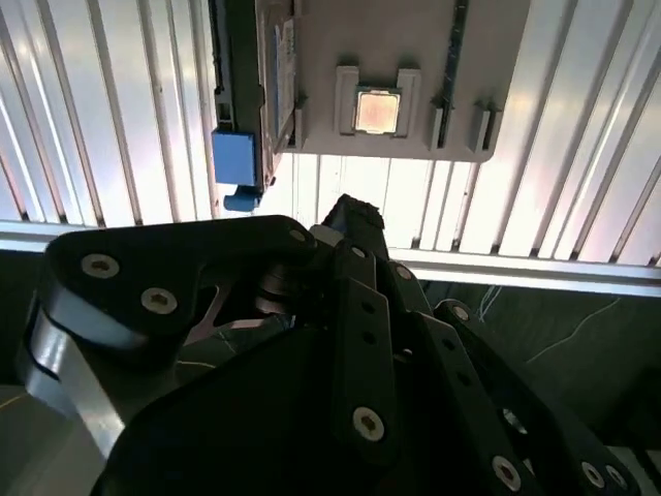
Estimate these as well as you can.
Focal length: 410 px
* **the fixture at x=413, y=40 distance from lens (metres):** 0.31
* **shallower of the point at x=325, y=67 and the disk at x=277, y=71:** disk at x=277, y=71
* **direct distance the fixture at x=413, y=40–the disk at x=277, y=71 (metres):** 0.14
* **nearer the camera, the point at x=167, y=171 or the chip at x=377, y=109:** chip at x=377, y=109
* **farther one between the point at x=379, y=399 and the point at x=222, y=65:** point at x=222, y=65
